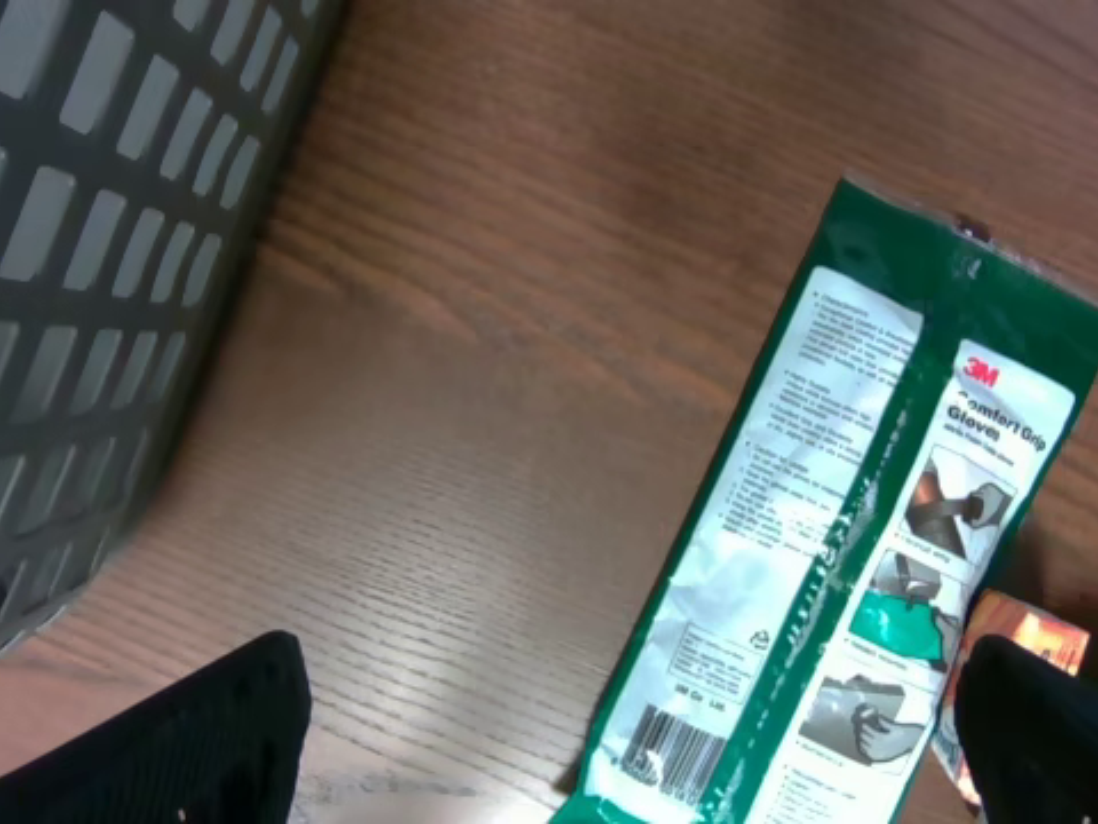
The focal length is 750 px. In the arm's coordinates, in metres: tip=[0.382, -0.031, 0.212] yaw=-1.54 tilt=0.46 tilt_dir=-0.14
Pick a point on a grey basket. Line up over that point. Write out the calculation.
Grey basket: at (97, 113)
Where the gripper would land: (582, 489)
Offset right in the image ≈ -0.114 m
Offset up in the image ≈ 0.101 m
Image right, in the arm's axes = (cos(yaw), sin(yaw)) = (cos(-1.54), sin(-1.54)) = (0.031, -1.000)
Image up, in the arm's axes = (-sin(yaw), cos(yaw)) = (1.000, 0.031)
Move = offset right × image right + offset up × image up = -0.114 × (0.031, -1.000) + 0.101 × (1.000, 0.031) = (0.097, 0.117) m
Target = tip + move = (0.382, -0.031) + (0.097, 0.117) = (0.479, 0.086) m
Distance to move = √(0.097² + 0.117²) = 0.152 m
Lined up before the move (within 0.02 m)? 0.152 ≥ 0.02, so no
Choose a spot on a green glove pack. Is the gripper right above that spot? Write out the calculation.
Green glove pack: at (934, 353)
Where the gripper would land: (582, 489)
Offset right in the image ≈ 0.148 m
Offset up in the image ≈ 0.058 m
Image right, in the arm's axes = (cos(yaw), sin(yaw)) = (cos(-1.54), sin(-1.54)) = (0.031, -1.000)
Image up, in the arm's axes = (-sin(yaw), cos(yaw)) = (1.000, 0.031)
Move = offset right × image right + offset up × image up = 0.148 × (0.031, -1.000) + 0.058 × (1.000, 0.031) = (0.063, -0.146) m
Target = tip + move = (0.382, -0.031) + (0.063, -0.146) = (0.445, -0.177) m
Distance to move = √(0.063² + (-0.146)²) = 0.159 m
Lined up (within 0.02 m)? 0.159 ≥ 0.02, so no
